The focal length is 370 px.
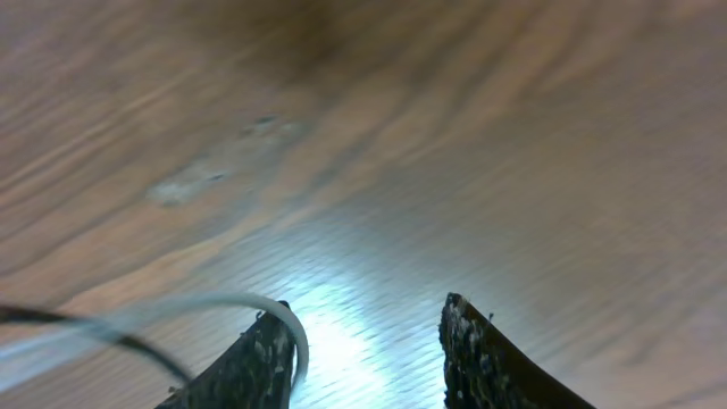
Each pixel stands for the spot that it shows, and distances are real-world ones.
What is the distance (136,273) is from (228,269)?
0.161 feet

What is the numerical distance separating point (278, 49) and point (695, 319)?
0.287 m

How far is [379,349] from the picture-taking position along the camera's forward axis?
0.704 feet

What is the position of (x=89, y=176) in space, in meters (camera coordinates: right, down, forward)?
(-0.137, -0.013, 0.184)

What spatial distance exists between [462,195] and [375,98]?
0.226ft

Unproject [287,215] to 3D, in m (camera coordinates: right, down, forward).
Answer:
(-0.038, 0.007, 0.194)

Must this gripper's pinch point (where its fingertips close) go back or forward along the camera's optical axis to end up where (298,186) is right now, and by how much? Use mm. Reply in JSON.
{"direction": "forward", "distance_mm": 96}

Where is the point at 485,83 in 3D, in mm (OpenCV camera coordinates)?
(63, -60, 185)

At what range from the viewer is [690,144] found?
7.79 inches

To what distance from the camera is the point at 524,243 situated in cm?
20.5

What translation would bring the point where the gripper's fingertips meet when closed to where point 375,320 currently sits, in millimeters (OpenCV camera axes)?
(9, 33, 116)

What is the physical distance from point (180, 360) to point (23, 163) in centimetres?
13.0

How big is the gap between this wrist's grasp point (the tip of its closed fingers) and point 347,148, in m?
0.113

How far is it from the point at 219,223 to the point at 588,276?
0.688ft

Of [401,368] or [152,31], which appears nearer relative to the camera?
[152,31]

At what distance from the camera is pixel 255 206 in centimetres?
19.2

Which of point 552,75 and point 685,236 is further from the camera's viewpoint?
point 685,236

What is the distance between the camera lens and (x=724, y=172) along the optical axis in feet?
0.664

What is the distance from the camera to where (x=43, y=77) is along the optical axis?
17.3 cm

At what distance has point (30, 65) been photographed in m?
0.171

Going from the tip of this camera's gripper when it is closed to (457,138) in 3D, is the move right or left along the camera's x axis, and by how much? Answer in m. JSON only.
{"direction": "right", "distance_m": 0.050}

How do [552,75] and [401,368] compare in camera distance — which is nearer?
[552,75]

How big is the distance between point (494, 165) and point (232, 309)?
6.41 inches

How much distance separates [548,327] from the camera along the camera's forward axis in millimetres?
218

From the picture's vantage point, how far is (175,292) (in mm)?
200
